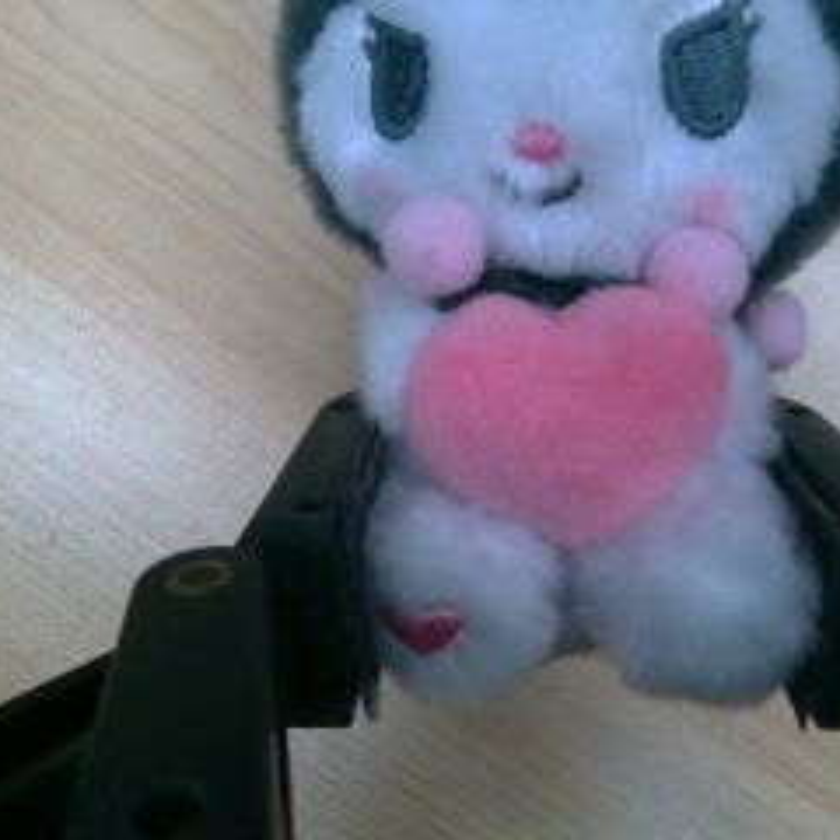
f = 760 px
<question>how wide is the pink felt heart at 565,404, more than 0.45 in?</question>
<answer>yes</answer>
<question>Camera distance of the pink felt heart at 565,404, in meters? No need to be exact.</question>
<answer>about 0.06 m</answer>
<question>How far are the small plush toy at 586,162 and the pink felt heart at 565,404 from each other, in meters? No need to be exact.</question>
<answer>about 0.02 m</answer>
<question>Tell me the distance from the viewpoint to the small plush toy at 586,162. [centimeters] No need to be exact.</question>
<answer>about 6 cm</answer>
